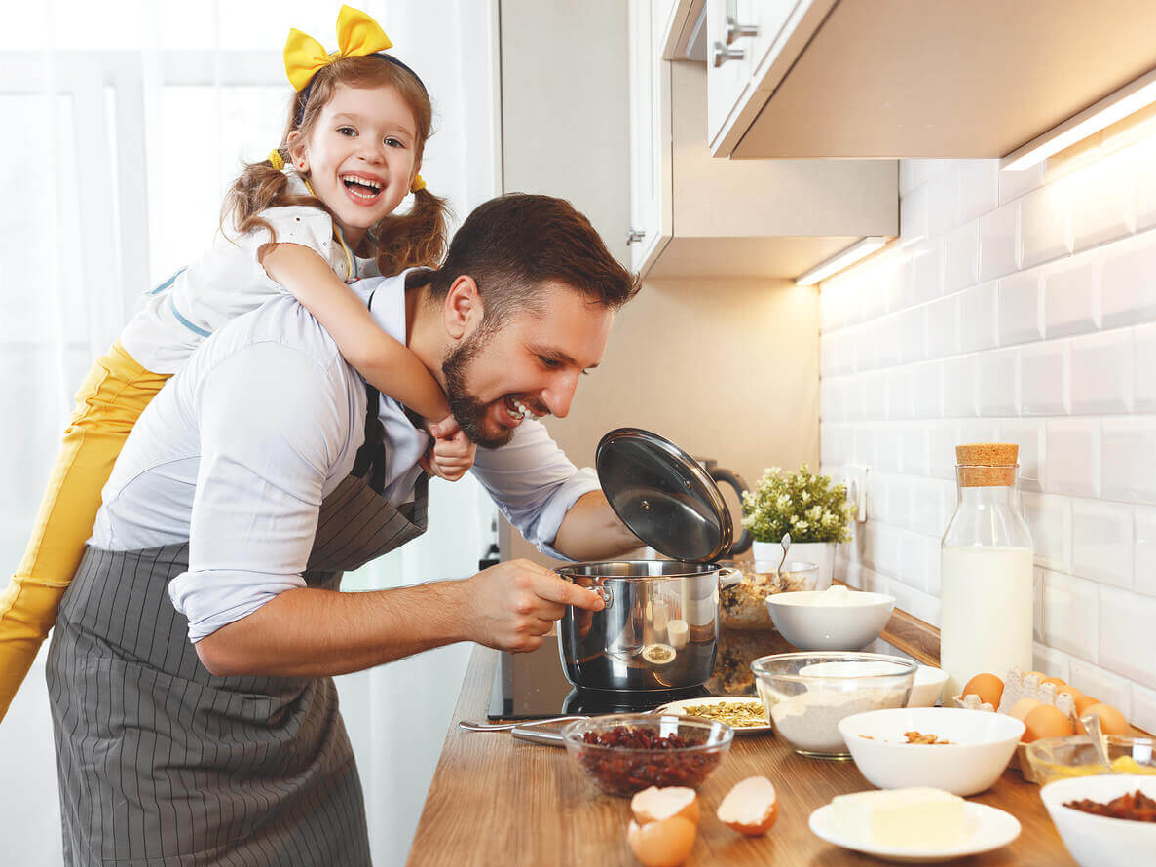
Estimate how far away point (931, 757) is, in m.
0.946
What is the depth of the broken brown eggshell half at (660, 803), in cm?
84.6
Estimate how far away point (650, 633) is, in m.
1.358
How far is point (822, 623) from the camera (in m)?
1.551
